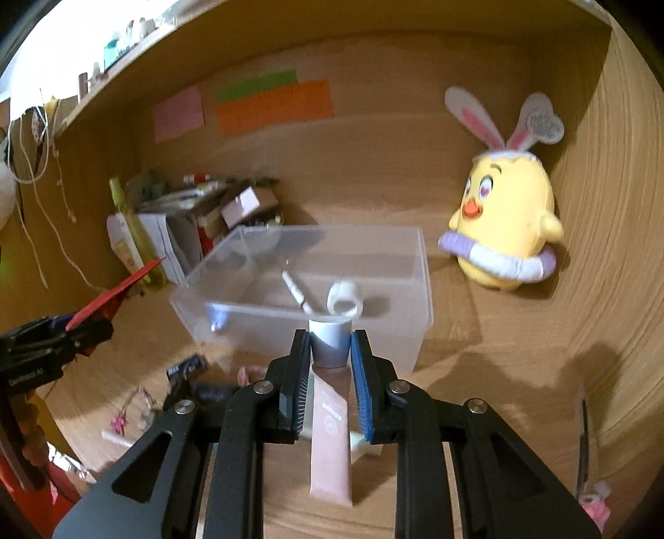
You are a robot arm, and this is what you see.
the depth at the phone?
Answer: I can't find the phone in this picture.
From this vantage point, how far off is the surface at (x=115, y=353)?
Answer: 275mm
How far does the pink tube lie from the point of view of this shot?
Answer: 98mm
